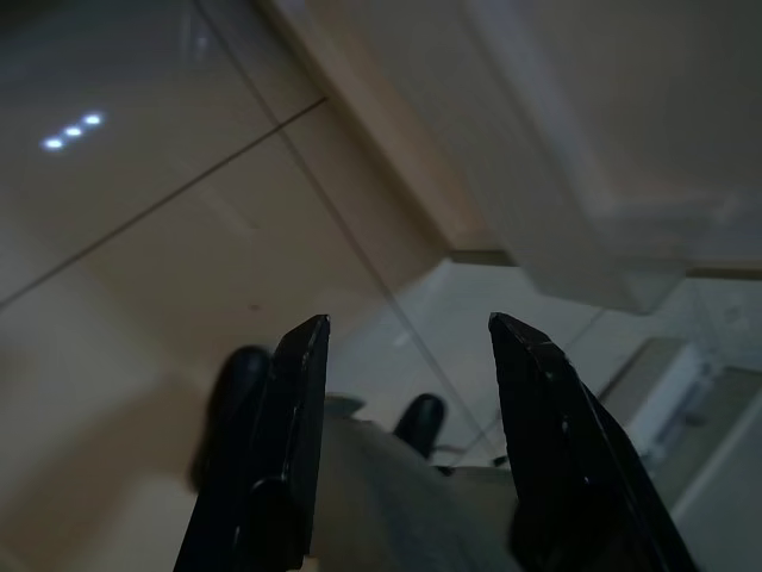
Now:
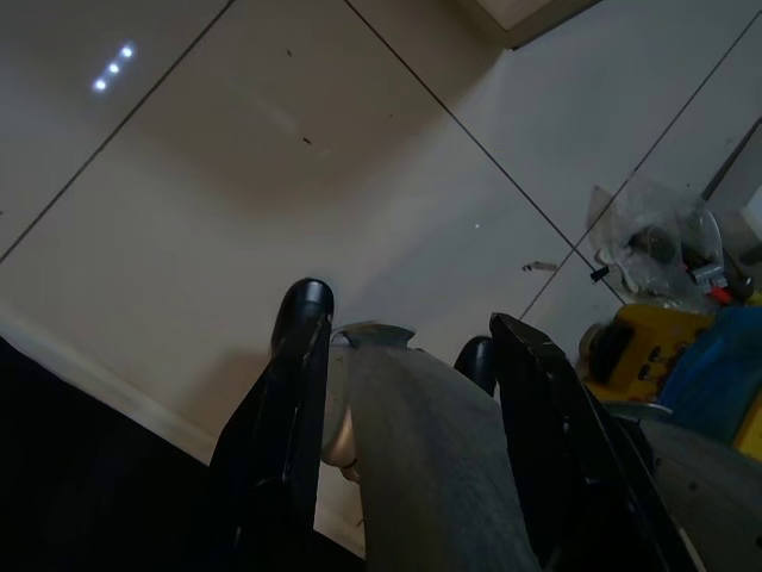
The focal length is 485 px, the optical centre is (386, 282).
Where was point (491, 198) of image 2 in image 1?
[414, 381]
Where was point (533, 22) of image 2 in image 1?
[477, 255]
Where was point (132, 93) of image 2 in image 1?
[82, 238]
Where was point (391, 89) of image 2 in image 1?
[340, 272]
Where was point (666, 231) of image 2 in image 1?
hidden
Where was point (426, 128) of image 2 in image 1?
[367, 311]
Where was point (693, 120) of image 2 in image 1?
[600, 332]
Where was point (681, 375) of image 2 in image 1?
out of view
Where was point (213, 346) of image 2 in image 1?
[102, 501]
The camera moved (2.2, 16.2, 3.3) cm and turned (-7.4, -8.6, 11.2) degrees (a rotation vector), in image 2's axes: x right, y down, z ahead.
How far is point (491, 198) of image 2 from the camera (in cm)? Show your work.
In image 1: (414, 381)
Lens distortion: small
Without the rotation = (414, 381) rotated by (7.4, 8.6, -11.2) degrees = (500, 304)
Parallax in y = 304 - 198 = 106 px
Pixels from centre = 304 - 282 = 22 px
Depth = (focal length * move down - pixels from centre * move ahead) / parallax = (485 * 16.2 - 22 * 3.3) / 106 = (7857 - 72.6) / 106 = 7784.4 / 106 = 73.4 cm
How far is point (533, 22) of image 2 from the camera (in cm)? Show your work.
In image 1: (477, 255)
Lens distortion: small
Without the rotation = (477, 255) rotated by (7.4, 8.6, -11.2) degrees = (543, 164)
Parallax in y = 164 - 22 = 142 px
Pixels from centre = 164 - 282 = -118 px
Depth = (focal length * move down - pixels from centre * move ahead) / parallax = (485 * 16.2 - (-118) * 3.3) / 142 = (7857 - (-389.4)) / 142 = 8246.4 / 142 = 58.1 cm
